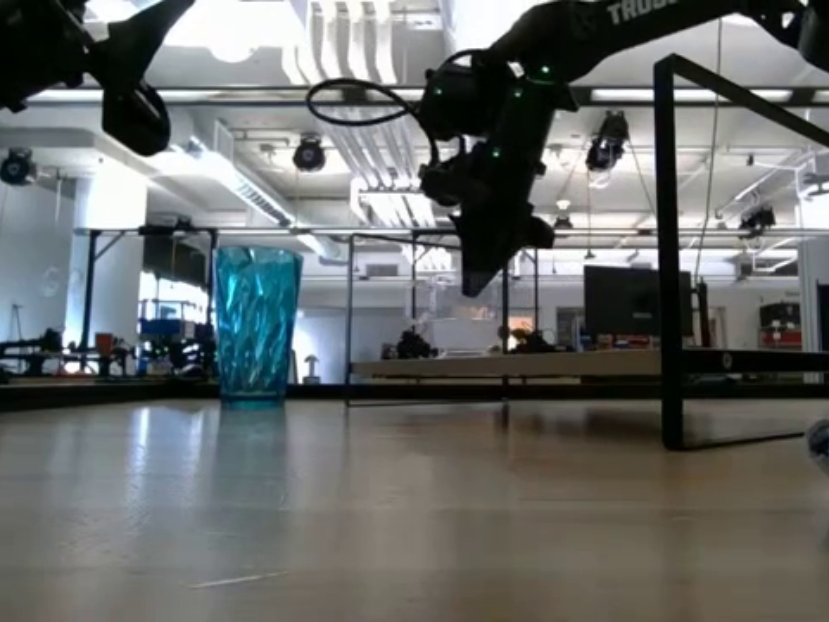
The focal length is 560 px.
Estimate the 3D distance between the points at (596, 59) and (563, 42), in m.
0.046
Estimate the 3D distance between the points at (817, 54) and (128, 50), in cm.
53.8
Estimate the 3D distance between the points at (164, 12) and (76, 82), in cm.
7.7
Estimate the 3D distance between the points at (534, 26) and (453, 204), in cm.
19.0
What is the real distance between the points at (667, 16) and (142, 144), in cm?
45.2
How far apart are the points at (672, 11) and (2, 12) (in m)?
0.496
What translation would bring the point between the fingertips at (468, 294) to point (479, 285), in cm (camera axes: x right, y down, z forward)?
1.0, -0.8, -0.4
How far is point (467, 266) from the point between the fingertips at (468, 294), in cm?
2.8
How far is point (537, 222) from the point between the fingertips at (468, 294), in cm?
11.1
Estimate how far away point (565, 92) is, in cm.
52.2
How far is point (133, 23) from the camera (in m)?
0.406
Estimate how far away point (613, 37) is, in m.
0.518
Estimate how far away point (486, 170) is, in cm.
53.4
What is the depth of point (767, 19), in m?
0.502
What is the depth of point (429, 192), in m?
0.481
